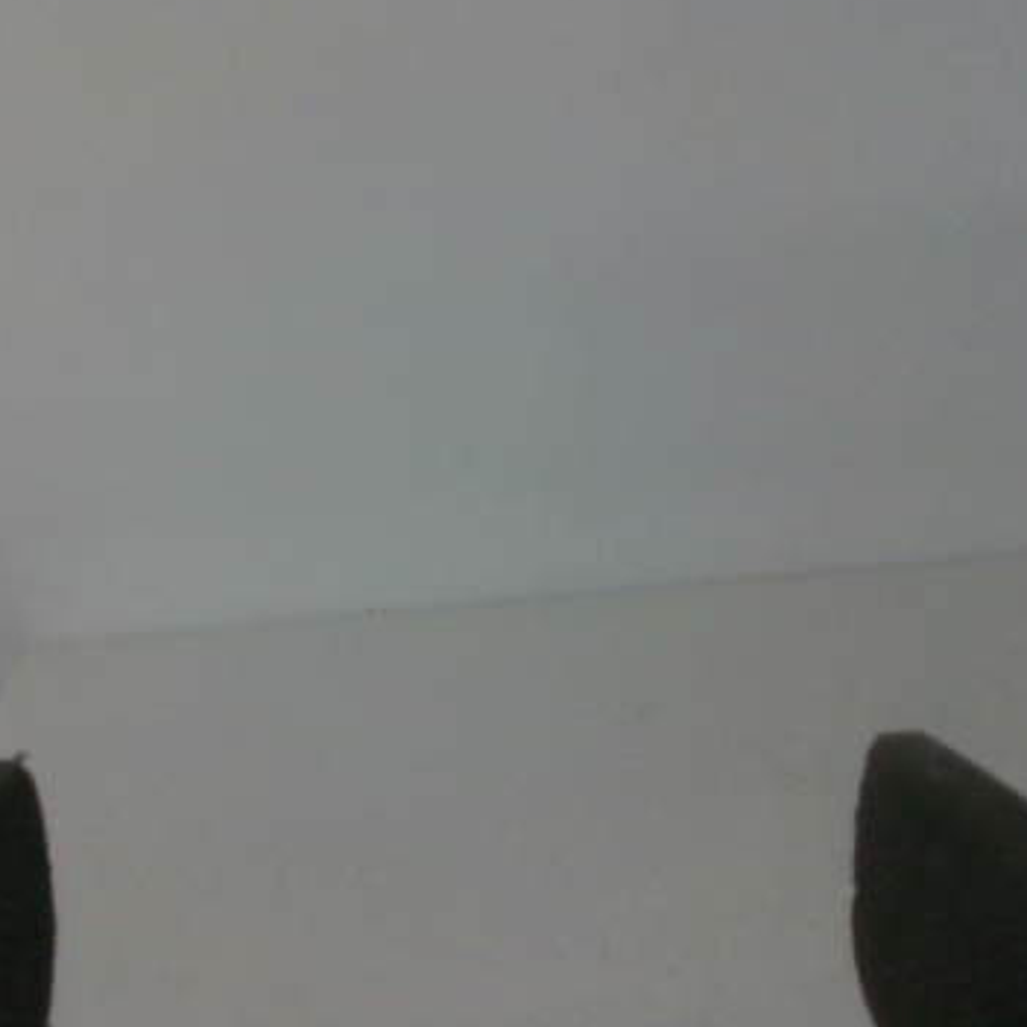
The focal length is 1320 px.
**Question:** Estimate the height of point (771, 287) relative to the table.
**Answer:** Approx. 14 centimeters

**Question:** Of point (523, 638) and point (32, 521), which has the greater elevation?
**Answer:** Point (32, 521)

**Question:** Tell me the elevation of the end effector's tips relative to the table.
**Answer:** Approx. 21 centimeters

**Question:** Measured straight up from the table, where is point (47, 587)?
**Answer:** Approx. 3 centimeters

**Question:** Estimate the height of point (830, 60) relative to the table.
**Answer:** Approx. 24 centimeters

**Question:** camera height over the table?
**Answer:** Approx. 28 centimeters

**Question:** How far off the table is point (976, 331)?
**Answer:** Approx. 11 centimeters

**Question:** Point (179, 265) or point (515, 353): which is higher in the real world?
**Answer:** Point (179, 265)

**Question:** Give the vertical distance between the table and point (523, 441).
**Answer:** Approx. 8 centimeters

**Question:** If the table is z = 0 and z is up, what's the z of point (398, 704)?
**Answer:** Approx. 0 centimeters

